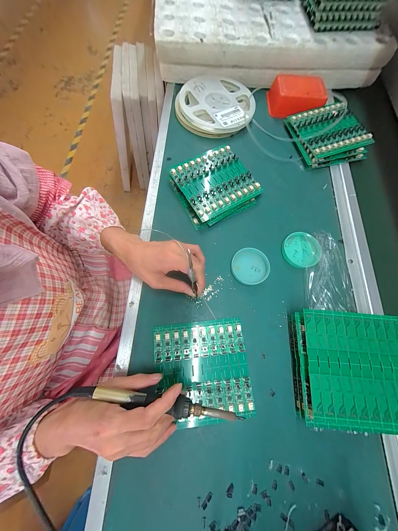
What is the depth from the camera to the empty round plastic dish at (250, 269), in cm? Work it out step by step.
Opposite edges: (230, 266), (270, 266)
Real span parallel to the image plane ~ 7.0 cm
Span in the image = 270 - 230 = 40 px
Focal length ~ 170 px
Depth = focal length * real span / span in the image = 170 * 7.0 / 40 = 29.8 cm
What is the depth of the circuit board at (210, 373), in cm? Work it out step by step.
Opposite edges: (154, 367), (248, 367)
Real span parallel to the image plane ~ 13.9 cm
Span in the image = 248 - 154 = 94 px
Depth = focal length * real span / span in the image = 170 * 13.9 / 94 = 25.1 cm
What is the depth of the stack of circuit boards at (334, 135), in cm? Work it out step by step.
Opposite edges: (304, 163), (369, 131)
Real span parallel to the image plane ~ 16.5 cm
Span in the image = sqrt((369 - 304)**2 + (163 - 131)**2) = 72 px
Depth = focal length * real span / span in the image = 170 * 16.5 / 72 = 39.0 cm
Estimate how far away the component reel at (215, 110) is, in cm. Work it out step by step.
Opposite edges: (174, 105), (255, 105)
Real span parallel to the image plane ~ 19.2 cm
Span in the image = 255 - 174 = 81 px
Depth = focal length * real span / span in the image = 170 * 19.2 / 81 = 40.3 cm
